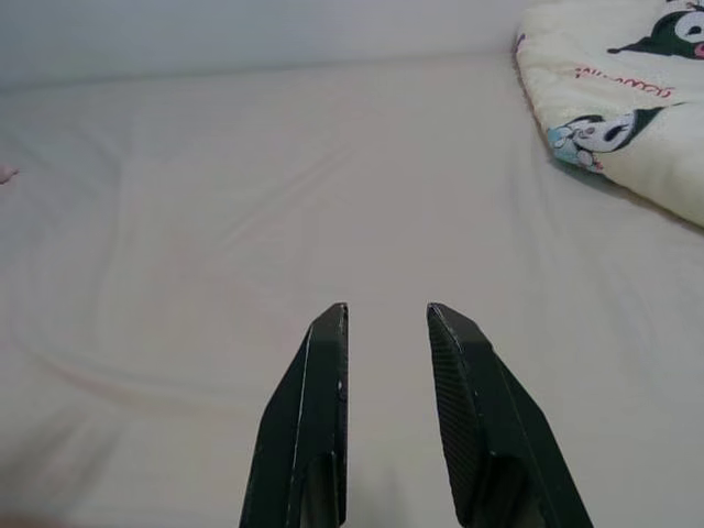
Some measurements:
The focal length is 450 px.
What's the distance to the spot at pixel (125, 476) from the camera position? 416 mm
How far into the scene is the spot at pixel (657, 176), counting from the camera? 509 mm
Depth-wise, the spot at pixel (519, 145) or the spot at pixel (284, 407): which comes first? the spot at pixel (284, 407)
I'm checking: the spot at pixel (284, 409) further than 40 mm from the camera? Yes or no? yes
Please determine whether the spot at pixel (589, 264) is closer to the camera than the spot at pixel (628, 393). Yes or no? no
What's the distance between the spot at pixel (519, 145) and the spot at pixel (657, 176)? 204 mm
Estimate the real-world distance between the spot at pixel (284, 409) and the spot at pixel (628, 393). 426 mm
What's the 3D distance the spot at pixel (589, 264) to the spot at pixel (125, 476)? 522 mm
